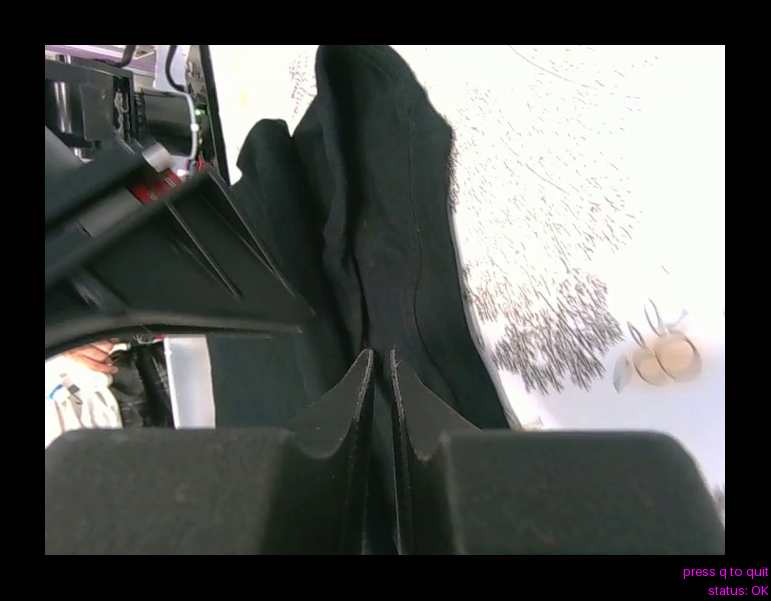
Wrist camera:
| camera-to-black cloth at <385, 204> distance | 0.194 m |
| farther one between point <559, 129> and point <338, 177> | point <338, 177> |
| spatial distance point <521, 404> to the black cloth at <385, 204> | 0.105 m |
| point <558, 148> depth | 0.131 m |
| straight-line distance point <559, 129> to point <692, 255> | 0.055 m |
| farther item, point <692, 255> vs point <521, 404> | point <521, 404> |
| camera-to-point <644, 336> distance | 0.116 m |
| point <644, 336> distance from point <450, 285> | 0.074 m |
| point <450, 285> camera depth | 0.171 m |
